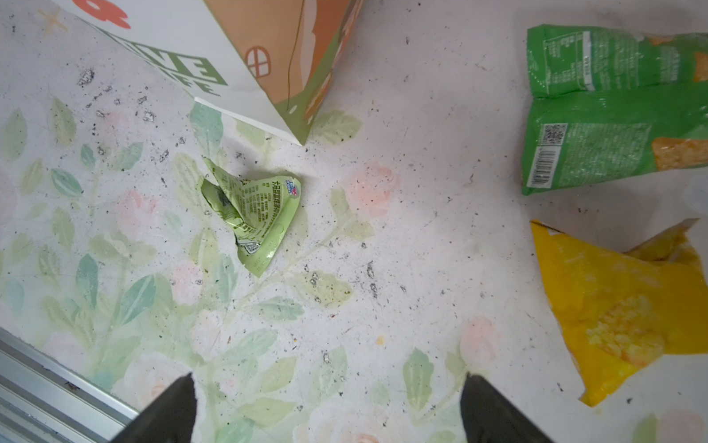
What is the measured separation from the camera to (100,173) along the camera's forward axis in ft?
0.857

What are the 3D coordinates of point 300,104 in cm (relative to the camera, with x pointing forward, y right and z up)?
(20.3, -3.8, 7.5)

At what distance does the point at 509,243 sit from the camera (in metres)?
0.276

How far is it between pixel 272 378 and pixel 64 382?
0.211 meters

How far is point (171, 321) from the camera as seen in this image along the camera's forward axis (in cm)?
26.7

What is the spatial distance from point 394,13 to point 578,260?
0.775 feet

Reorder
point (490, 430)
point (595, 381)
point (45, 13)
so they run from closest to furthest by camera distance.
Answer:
point (490, 430), point (595, 381), point (45, 13)

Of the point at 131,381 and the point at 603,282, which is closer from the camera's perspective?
the point at 603,282

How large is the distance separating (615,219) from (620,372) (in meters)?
0.132

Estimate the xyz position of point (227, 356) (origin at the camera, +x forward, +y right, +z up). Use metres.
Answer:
(0.270, -0.120, -0.119)

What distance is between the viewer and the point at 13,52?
0.837 feet

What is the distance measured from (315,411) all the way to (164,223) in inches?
8.53

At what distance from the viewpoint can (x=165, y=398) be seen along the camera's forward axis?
0.076 m

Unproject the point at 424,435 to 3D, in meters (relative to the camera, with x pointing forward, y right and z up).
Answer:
(0.278, 0.063, -0.183)

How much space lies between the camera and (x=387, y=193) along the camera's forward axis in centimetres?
27.1

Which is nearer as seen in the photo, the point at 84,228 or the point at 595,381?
the point at 595,381

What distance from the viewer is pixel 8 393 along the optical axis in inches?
10.44

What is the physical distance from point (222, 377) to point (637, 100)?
0.384m

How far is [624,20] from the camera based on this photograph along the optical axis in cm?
27.4

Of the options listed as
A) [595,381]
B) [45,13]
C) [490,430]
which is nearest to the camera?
[490,430]

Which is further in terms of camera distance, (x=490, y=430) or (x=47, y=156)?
(x=47, y=156)

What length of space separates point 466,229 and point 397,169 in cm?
7.9

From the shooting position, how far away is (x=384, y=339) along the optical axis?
274mm
